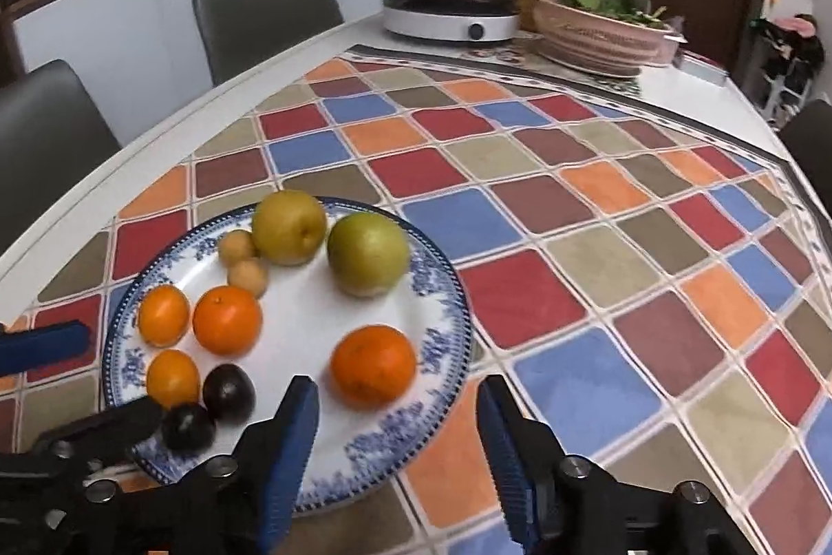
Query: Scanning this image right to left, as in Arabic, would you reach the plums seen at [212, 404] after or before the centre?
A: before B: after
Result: B
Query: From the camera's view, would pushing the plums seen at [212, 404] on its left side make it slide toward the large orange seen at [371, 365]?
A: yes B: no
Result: A
